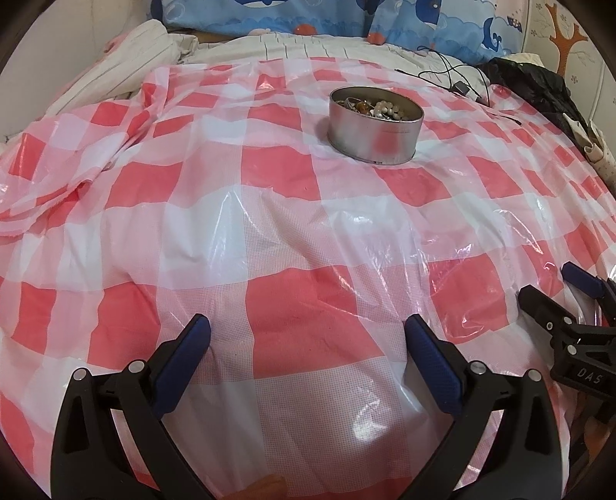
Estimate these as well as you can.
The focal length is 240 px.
From this vantage point, how far off is the surface at (342, 185)?
1) 46.4 centimetres
2) 22.4 centimetres
3) 15.6 centimetres
4) 32.2 centimetres
Answer: 3)
From the camera, how far is the surface at (466, 82)?
1) 31.9 centimetres
2) 50.1 centimetres
Answer: 2)
What is the depth value of the surface at (218, 120)?
1) 28.7 centimetres
2) 73.8 centimetres
3) 46.0 centimetres
4) 17.9 centimetres
Answer: 4)
Give me the depth of the surface at (471, 302).
1) 11.3 centimetres
2) 6.0 centimetres
Answer: 1)
Find the distance between the surface at (376, 178) and the surface at (466, 82).
1) 112.8 centimetres
2) 76.8 centimetres
3) 52.2 centimetres
4) 165.7 centimetres
Answer: 2)
How far do you reckon the surface at (342, 185) is from the surface at (471, 302)?
1) 11.3 centimetres
2) 1.5 centimetres
3) 5.8 centimetres
4) 3.0 centimetres
Answer: 1)
For this image, determine the depth of the surface at (413, 153).
1) 12.7 centimetres
2) 21.1 centimetres
Answer: 2)
